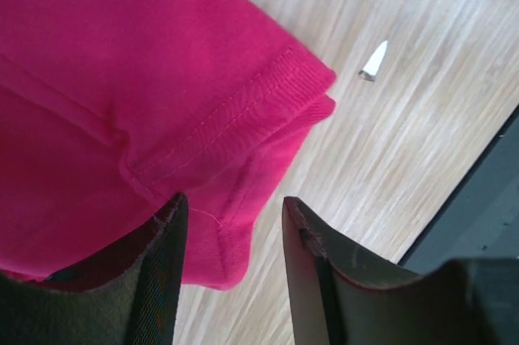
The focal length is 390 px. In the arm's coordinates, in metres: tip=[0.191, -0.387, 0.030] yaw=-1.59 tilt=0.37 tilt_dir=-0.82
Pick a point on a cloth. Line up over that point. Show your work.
Cloth: at (107, 80)
Spot straight below the gripper: (229, 180)
Error right in the picture ≈ -0.038 m
Error up in the picture ≈ 0.049 m
Picture right, in the arm's axes = (cos(yaw), sin(yaw)) = (cos(-1.59), sin(-1.59)) = (-0.019, -1.000)
Picture up, in the arm's axes = (-sin(yaw), cos(yaw)) = (1.000, -0.019)
Move = error right × picture right + error up × picture up = -0.038 × (-0.019, -1.000) + 0.049 × (1.000, -0.019) = (0.050, 0.037) m
Target = tip + move = (0.191, -0.387) + (0.050, 0.037) = (0.241, -0.350) m
Distance to move = √(0.050² + 0.037²) = 0.062 m
Lined up to begin with (within 0.02 m)? 0.062 ≥ 0.02, so no
